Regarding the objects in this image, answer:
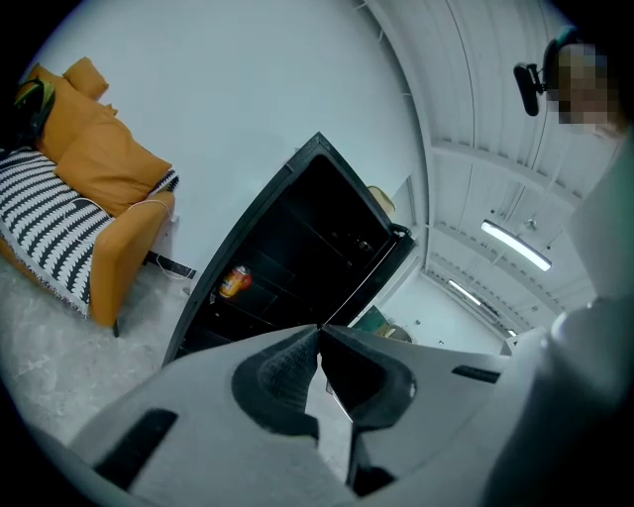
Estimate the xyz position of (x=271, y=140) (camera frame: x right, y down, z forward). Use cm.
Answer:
(-27.3, -67.9, 75.2)

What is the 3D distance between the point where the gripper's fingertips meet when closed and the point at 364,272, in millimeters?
336

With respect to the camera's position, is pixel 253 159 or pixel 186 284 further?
pixel 186 284

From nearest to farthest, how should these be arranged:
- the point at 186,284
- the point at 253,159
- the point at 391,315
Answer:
the point at 253,159
the point at 186,284
the point at 391,315

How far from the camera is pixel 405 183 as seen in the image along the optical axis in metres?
2.065

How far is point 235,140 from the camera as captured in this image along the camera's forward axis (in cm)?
65.0

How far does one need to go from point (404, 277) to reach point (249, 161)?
5.075m

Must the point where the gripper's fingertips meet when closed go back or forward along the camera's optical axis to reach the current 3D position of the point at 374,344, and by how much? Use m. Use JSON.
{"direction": "back", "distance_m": 0.036}

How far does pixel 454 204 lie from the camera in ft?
6.507

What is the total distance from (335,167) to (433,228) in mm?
3569

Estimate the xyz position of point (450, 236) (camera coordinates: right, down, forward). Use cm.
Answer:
(277.0, -35.2, 251.0)

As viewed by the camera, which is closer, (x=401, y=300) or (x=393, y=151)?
(x=393, y=151)

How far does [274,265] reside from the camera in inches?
25.27

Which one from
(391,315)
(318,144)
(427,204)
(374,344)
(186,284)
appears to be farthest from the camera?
(391,315)

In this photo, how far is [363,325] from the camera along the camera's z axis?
2.057 m

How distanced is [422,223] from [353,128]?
281.1 centimetres

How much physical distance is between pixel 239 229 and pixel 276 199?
99mm

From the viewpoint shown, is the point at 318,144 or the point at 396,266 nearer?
the point at 318,144

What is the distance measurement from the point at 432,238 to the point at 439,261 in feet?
3.590

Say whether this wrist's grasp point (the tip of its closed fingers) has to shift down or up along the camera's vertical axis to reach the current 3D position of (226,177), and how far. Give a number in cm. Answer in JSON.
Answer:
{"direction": "up", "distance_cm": 49.1}

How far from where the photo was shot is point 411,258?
12.578ft

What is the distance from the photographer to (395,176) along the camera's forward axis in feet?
5.147

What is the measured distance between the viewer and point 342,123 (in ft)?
2.972

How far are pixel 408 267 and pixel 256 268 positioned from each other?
4.830 metres

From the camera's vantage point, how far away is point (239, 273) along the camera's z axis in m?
0.408

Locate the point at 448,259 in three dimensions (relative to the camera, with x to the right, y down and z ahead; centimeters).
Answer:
(358.5, 19.2, 333.4)

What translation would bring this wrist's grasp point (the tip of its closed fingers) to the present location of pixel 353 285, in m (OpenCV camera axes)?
(0.096, 0.042, 0.313)
